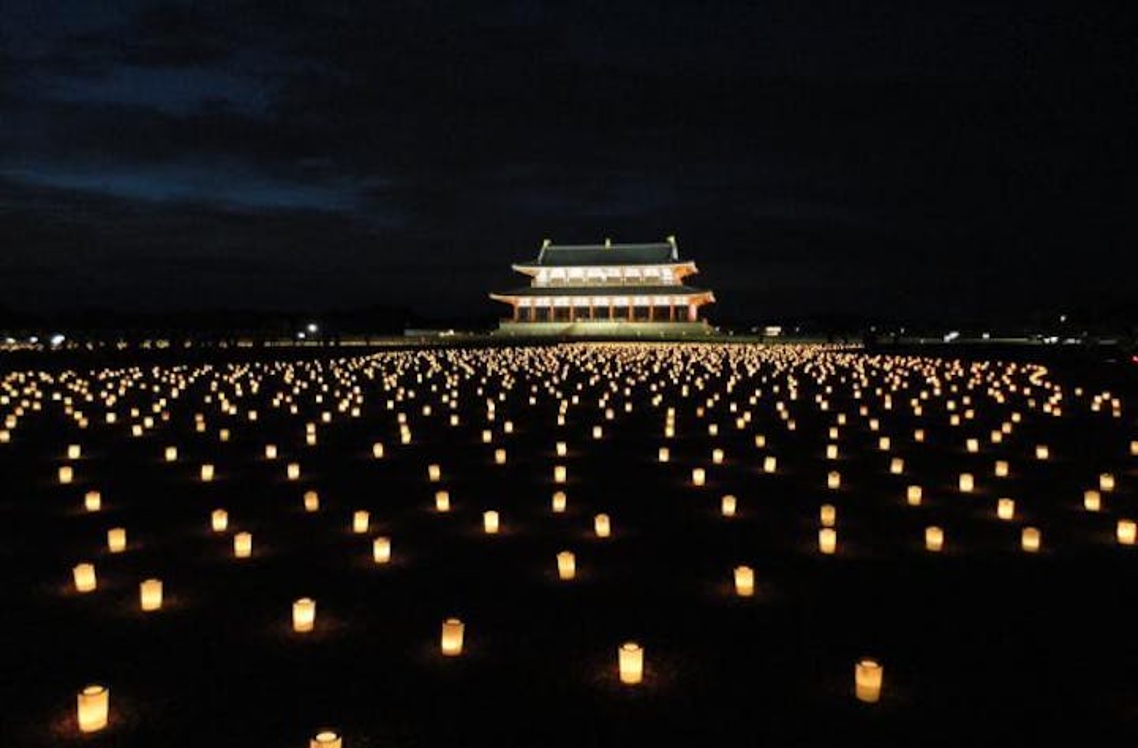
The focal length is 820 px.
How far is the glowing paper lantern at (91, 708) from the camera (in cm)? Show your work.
Endpoints: (92, 685), (92, 732)
True size ≈ 21.2 cm
Size in the image = 732 - 685 = 47 px
Depth = focal length * true size / size in the image = 820 * 21.2 / 47 = 369.9 cm
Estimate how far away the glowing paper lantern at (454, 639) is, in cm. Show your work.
Endpoints: (453, 617), (451, 656)
True size ≈ 21.3 cm
Size in the image = sqrt((453 - 451)^2 + (656 - 617)^2) = 39 px
Depth = focal length * true size / size in the image = 820 * 21.3 / 39 = 447.8 cm
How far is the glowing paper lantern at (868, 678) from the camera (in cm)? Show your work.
Endpoints: (868, 658), (868, 703)
True size ≈ 21.4 cm
Size in the image = 703 - 658 = 45 px
Depth = focal length * true size / size in the image = 820 * 21.4 / 45 = 390.0 cm
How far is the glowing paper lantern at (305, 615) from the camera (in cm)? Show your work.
Endpoints: (304, 597), (304, 633)
True size ≈ 21.1 cm
Size in the image = 633 - 597 = 36 px
Depth = focal length * true size / size in the image = 820 * 21.1 / 36 = 480.6 cm
